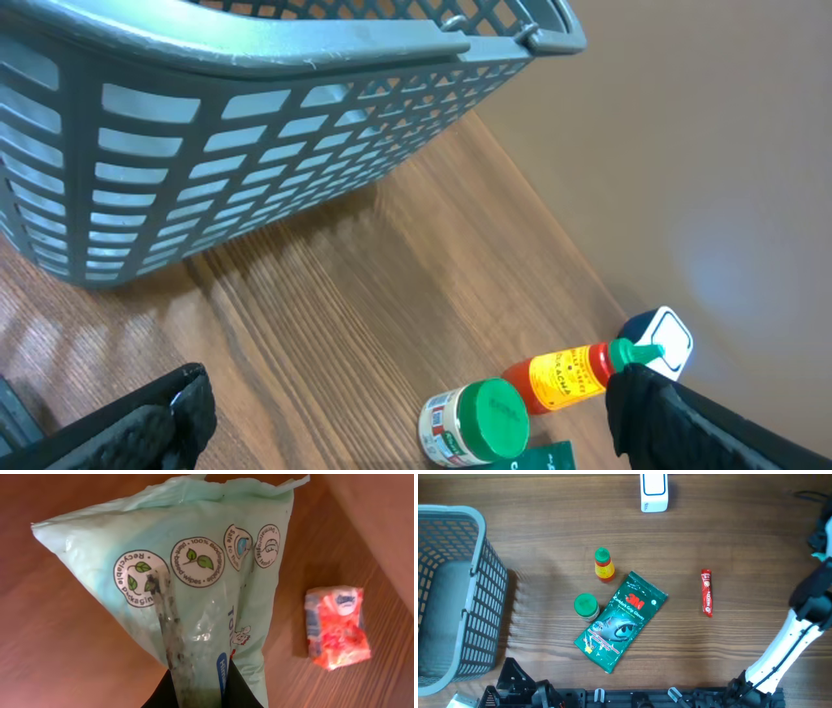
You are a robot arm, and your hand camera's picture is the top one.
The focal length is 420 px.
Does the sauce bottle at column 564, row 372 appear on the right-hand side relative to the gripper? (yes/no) Yes
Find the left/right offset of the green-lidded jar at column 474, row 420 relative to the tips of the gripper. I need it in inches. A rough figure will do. Right: 2 in
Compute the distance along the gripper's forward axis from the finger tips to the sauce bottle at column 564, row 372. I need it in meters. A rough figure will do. Roughly 0.26 m
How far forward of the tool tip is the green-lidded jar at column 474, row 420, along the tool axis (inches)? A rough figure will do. Roughly 7 in
